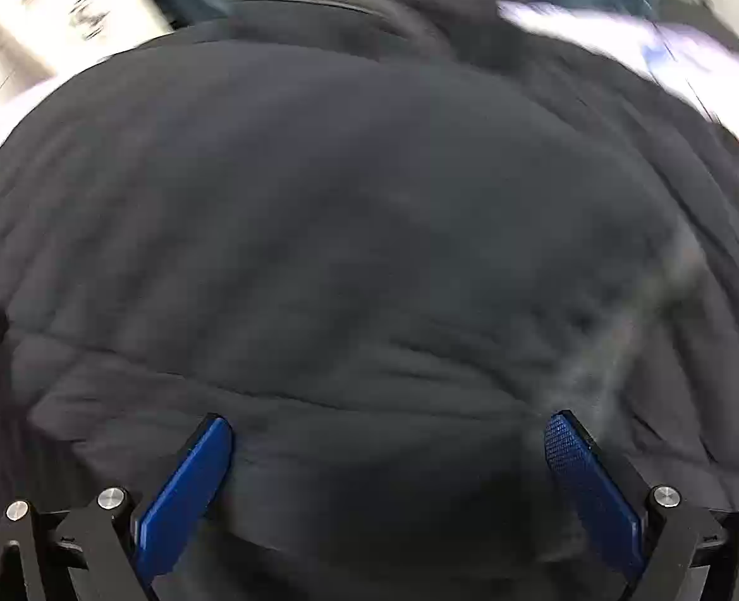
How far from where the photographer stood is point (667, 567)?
0.040 m

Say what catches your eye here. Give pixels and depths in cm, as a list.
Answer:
- jacket (327, 210): 11.4 cm

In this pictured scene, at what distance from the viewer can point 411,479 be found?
0.342 feet

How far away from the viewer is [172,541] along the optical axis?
66mm

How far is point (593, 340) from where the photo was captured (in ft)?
0.348

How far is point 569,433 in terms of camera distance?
9.0 centimetres

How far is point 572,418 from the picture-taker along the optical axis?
9.5 cm

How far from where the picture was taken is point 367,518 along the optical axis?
0.102 meters

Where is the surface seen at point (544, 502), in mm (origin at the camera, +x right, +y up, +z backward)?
(53, -62, -99)

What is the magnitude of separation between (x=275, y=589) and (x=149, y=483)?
6.5 cm

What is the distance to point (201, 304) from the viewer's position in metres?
0.117

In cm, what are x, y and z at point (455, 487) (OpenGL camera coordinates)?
(2.5, -5.5, -10.3)

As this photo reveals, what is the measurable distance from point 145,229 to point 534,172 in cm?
13.1

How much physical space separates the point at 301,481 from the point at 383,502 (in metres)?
0.025

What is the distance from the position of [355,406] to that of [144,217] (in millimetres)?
97
